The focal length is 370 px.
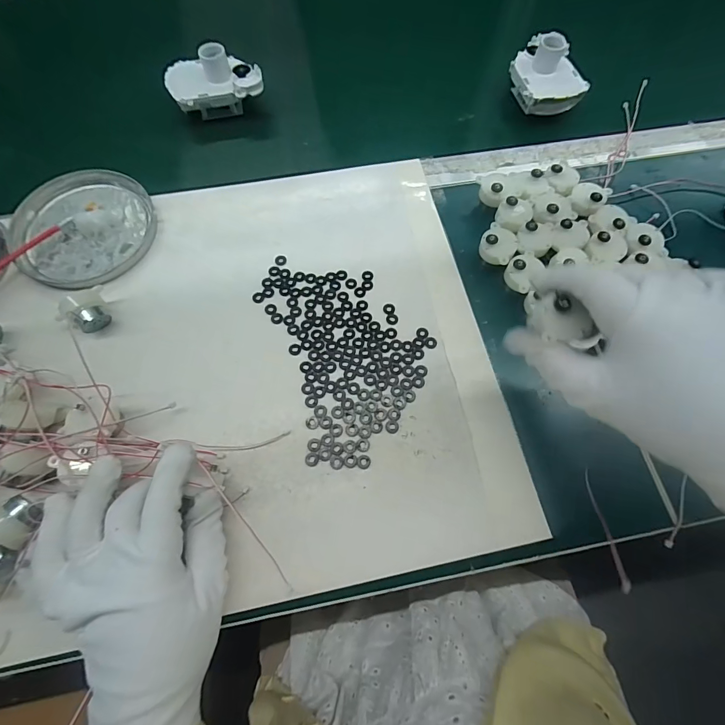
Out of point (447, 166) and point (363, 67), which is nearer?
point (447, 166)

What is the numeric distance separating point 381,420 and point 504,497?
10.8cm

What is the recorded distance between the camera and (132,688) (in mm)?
209

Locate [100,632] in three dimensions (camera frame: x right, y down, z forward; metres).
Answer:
(-0.152, 0.156, 0.217)

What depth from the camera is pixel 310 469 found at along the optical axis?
289 mm

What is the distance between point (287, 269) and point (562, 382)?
254mm

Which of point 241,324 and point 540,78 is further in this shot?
point 540,78

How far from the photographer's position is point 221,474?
276 mm

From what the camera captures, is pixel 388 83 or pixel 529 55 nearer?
pixel 529 55

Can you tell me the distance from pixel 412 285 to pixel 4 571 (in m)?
0.367

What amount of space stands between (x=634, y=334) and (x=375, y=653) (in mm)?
334

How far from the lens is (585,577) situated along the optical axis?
109.1cm

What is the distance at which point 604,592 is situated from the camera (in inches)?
41.61

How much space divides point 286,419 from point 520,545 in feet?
0.650

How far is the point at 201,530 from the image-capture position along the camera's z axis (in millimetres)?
244

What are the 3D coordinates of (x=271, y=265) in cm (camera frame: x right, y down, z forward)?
(-8.6, -9.2, 35.5)

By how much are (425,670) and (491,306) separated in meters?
0.297

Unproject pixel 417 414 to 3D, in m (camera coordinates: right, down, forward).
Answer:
(0.045, 0.043, 0.305)

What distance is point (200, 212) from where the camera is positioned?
372 millimetres

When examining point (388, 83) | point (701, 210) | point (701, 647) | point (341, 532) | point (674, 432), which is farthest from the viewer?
point (701, 647)

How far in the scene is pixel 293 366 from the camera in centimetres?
31.9

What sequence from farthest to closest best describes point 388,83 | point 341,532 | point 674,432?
1. point 388,83
2. point 341,532
3. point 674,432

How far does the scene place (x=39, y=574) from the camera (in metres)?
0.228
